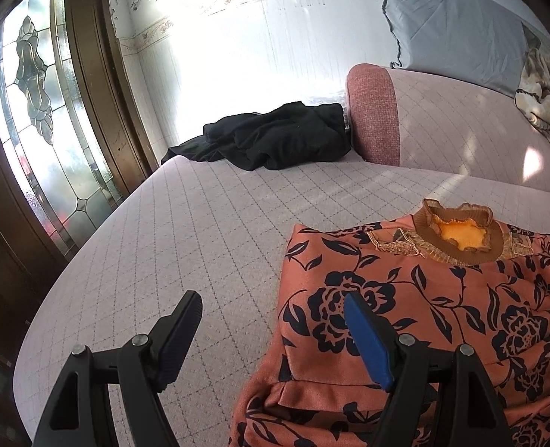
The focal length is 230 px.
Distance of point 352,151 from the lens? Tell me briefly.
Measured from the camera, point 352,151 is 19.0 inches away.

Could you estimate how far point 343,280 is from the camera? Tell me briefly.
Point 343,280 lies at roughly 7.5 inches from the camera.

is point 267,105 more distant from the lens than point 429,207
(yes/no)
yes

If I drew a straight line from point 457,196 to point 352,151, how long would it be? Tell me briefly.
The vector from point 457,196 to point 352,151 has a length of 10.0 inches.

